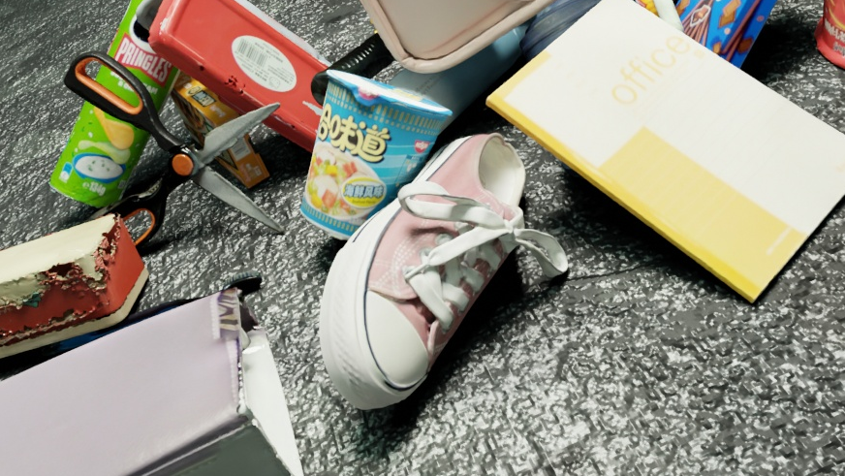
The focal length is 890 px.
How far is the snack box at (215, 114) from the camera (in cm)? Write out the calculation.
Opposite edges: (173, 86), (269, 176)
True size parallel to the image plane: about 12.5 cm
Apparent size = sqrt((269 - 173)^2 + (176 - 86)^2) = 132 px
Distance = focal length * true size / apparent size = 890 * 12.5 / 132 = 84.3 cm
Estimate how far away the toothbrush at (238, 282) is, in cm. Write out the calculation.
Opposite edges: (51, 355), (261, 276)
True size parallel to the image plane: about 17.5 cm
Apparent size = sqrt((261 - 51)^2 + (355 - 276)^2) = 224 px
Distance = focal length * true size / apparent size = 890 * 17.5 / 224 = 69.5 cm
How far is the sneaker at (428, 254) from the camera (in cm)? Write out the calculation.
Opposite edges: (320, 342), (525, 179)
True size parallel to the image plane: about 16.8 cm
Apparent size = sqrt((525 - 320)^2 + (342 - 179)^2) = 262 px
Distance = focal length * true size / apparent size = 890 * 16.8 / 262 = 57.1 cm
